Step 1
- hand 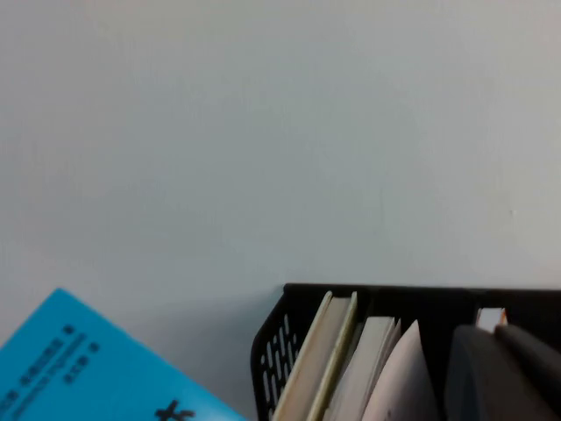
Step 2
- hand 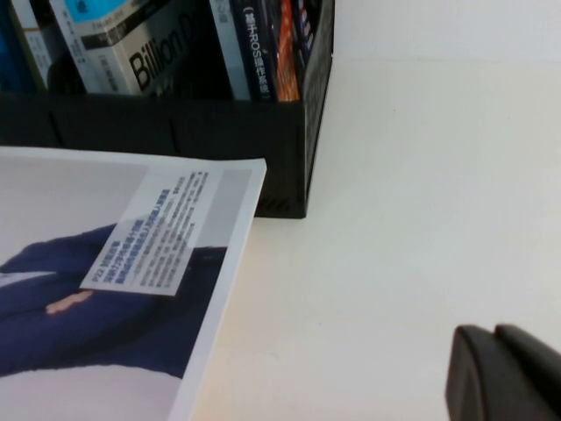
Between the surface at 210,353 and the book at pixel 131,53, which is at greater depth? book at pixel 131,53
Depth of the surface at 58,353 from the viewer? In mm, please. 243
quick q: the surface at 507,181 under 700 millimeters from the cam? Yes.
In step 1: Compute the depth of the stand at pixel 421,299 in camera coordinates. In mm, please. 431
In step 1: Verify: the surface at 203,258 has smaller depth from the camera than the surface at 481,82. No.
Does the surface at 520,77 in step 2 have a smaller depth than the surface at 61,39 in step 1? No.
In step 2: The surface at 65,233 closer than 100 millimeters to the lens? No.
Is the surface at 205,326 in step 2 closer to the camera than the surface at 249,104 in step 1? Yes.
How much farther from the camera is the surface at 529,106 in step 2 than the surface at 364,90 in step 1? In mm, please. 97
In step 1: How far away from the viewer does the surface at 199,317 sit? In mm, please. 552
